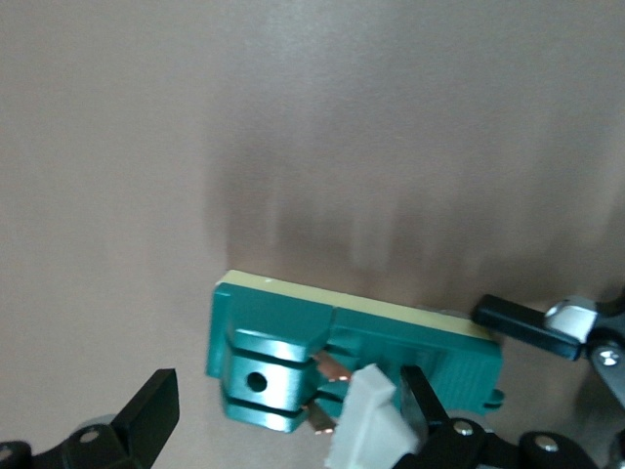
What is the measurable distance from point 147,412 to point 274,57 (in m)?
0.138

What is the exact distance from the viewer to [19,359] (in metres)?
0.210

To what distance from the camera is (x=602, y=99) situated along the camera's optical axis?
13.9 cm

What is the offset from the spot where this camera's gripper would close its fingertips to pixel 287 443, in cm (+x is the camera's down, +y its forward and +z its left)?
(4.9, 3.4, 0.4)

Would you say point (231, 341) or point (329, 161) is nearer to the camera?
point (231, 341)

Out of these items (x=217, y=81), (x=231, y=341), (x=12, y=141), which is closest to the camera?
(x=231, y=341)

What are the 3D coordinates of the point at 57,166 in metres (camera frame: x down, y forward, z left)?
(-0.033, 0.178, 0.123)

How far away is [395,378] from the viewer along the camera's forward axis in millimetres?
143

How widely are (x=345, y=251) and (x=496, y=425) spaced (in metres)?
0.112

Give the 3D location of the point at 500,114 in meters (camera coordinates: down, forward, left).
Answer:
(-0.047, 0.146, -0.072)

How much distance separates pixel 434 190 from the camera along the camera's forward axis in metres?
0.156

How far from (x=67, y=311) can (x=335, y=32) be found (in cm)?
18.9

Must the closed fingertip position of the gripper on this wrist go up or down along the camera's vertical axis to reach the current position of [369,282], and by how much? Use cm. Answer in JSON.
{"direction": "up", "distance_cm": 3.9}

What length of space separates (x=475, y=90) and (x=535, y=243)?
0.067m

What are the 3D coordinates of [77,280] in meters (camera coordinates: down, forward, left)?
(0.023, 0.192, 0.121)

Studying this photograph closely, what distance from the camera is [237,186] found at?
167 millimetres

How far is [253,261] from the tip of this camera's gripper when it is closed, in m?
0.052

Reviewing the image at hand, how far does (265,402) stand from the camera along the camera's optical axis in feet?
0.451

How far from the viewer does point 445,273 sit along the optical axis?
0.164 meters

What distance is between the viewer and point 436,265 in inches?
6.45

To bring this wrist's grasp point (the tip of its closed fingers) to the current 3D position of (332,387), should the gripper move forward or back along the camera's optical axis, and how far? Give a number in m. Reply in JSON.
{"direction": "back", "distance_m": 0.019}

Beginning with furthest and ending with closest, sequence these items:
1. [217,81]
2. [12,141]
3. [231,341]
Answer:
1. [12,141]
2. [217,81]
3. [231,341]

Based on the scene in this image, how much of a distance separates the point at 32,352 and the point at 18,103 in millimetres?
132

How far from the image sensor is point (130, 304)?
19.1cm

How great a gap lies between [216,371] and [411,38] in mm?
157

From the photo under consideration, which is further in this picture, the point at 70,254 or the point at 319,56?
the point at 70,254

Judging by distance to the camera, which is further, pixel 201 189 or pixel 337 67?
pixel 201 189
